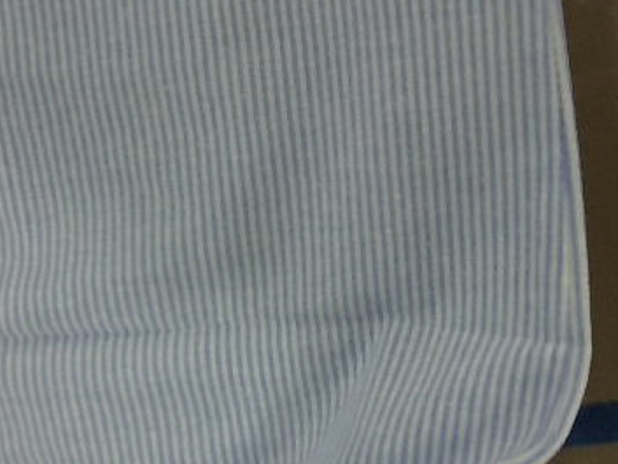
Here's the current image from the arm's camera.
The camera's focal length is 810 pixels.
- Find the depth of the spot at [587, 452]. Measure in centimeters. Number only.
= 18.9
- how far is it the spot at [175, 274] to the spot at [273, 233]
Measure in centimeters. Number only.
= 2.5
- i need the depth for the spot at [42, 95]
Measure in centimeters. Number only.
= 19.2
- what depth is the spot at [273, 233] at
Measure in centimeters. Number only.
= 19.0
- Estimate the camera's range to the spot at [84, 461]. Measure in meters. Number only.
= 0.211
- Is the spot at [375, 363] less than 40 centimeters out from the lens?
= Yes.
